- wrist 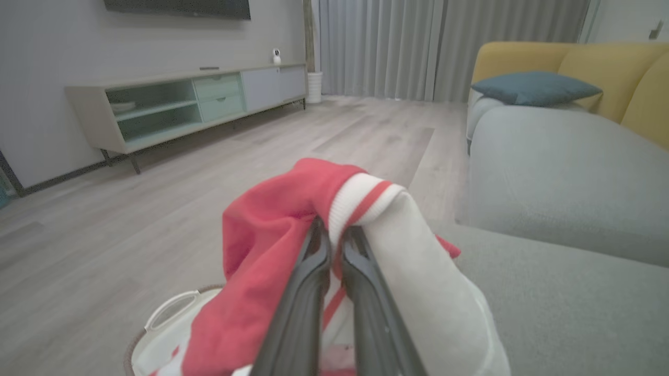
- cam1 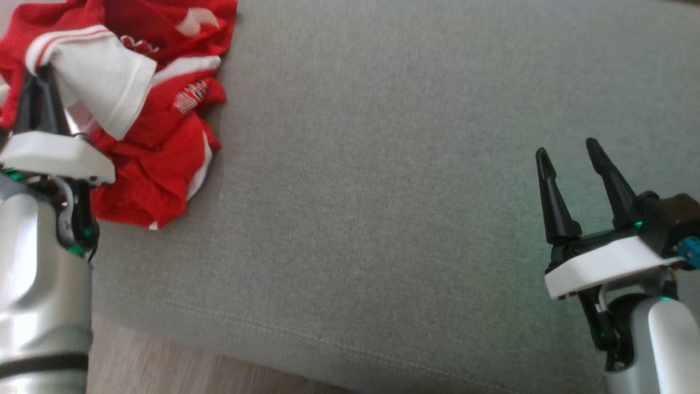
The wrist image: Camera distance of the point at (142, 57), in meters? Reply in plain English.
It's 1.66 meters away.
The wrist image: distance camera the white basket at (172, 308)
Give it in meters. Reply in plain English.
Roughly 0.55 meters from the viewpoint.
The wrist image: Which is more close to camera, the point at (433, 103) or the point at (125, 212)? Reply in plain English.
That's the point at (125, 212).
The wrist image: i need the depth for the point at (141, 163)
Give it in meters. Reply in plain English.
1.64 meters.
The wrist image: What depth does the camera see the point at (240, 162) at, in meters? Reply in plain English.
I'd say 1.63 meters.
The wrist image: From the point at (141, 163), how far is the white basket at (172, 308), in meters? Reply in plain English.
I get 1.50 meters.
